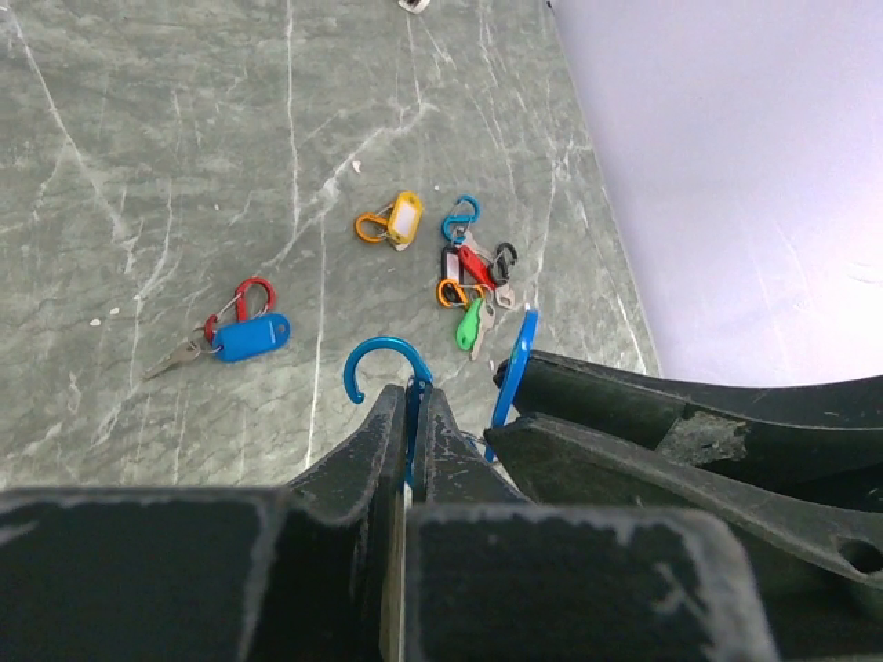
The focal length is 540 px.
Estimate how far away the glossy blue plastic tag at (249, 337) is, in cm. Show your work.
Real size ~ 4.8 cm
Endpoints: (214, 348), (290, 326)
Size in the image = sqrt((290 - 214)**2 + (348 - 326)**2) = 79 px
Distance from the camera = focal length * real size / size in the image = 540 * 4.8 / 79 = 32.8 cm
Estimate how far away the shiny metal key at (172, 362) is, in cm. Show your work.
Real size ~ 2.9 cm
Endpoints: (150, 379), (196, 345)
Size in the image = sqrt((196 - 150)**2 + (379 - 345)**2) = 57 px
Distance from the camera = focal length * real size / size in the image = 540 * 2.9 / 57 = 27.5 cm
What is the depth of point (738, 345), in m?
0.605
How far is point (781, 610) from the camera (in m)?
0.127
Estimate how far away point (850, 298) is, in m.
0.521
